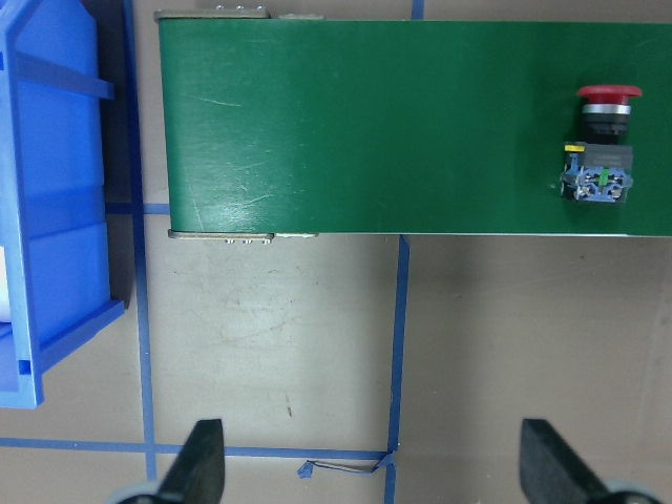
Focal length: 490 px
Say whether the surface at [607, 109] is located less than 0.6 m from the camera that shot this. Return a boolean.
True
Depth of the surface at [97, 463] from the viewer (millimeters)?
I'd estimate 483 mm.
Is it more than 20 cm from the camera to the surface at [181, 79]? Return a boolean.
True
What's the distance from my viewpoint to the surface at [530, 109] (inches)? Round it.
It's roughly 14 in from the lens.
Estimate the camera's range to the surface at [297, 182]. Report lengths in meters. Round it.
0.36 m, roughly.
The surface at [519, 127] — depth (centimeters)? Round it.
That's 35 cm.
